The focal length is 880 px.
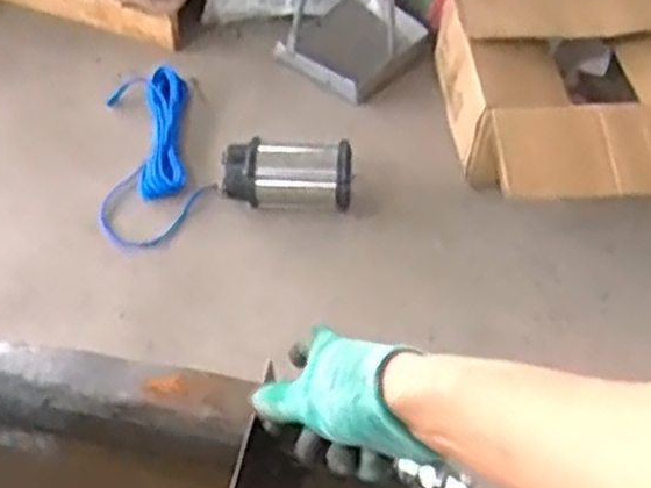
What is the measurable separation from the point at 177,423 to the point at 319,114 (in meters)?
1.349

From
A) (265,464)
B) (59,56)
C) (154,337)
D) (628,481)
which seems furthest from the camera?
(59,56)

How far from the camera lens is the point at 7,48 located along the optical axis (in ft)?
6.624

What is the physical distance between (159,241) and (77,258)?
16.2cm

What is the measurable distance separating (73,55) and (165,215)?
0.524 metres

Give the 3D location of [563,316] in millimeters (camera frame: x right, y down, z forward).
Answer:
(428, 131, 1613)

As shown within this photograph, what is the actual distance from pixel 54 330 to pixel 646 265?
108.6 centimetres

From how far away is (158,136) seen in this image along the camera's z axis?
1853 millimetres

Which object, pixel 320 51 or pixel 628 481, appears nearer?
pixel 628 481

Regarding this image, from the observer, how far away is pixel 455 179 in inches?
75.44

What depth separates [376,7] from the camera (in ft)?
6.774

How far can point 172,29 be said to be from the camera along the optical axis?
1.990m

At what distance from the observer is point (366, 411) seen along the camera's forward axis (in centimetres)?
50.3

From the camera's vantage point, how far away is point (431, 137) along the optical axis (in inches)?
76.57

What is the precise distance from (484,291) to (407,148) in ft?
1.566

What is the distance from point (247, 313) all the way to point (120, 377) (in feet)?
2.890

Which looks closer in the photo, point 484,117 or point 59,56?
point 484,117

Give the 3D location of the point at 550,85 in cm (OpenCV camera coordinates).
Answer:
(43.7, -30.9, 175.0)

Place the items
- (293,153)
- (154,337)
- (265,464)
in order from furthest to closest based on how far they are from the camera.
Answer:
(293,153), (154,337), (265,464)

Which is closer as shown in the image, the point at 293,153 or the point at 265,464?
the point at 265,464

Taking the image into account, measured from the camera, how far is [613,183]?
1614 mm

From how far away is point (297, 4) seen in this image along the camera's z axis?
6.753ft

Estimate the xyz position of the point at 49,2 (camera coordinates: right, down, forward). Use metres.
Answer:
(-0.631, -0.551, 2.005)
